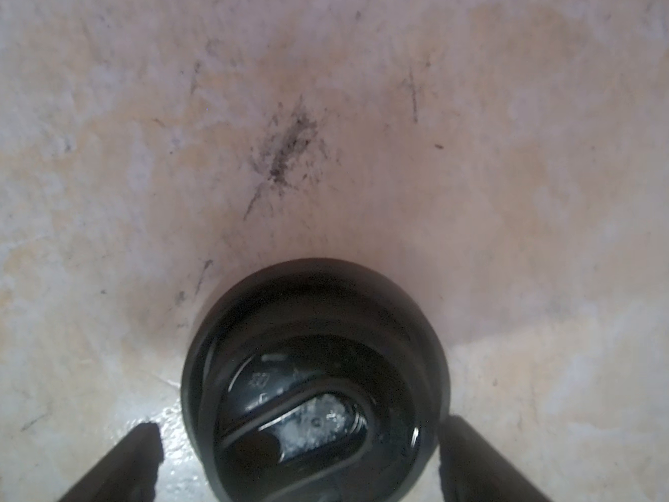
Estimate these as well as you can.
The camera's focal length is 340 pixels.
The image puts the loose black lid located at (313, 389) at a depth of 10 centimetres.
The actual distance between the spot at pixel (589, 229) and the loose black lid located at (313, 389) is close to 10 centimetres.
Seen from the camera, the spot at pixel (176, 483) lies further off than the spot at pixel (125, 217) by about 2 centimetres.
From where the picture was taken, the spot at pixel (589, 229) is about 12 centimetres away.
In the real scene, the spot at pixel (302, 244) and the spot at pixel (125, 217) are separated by 6 centimetres, point to point.
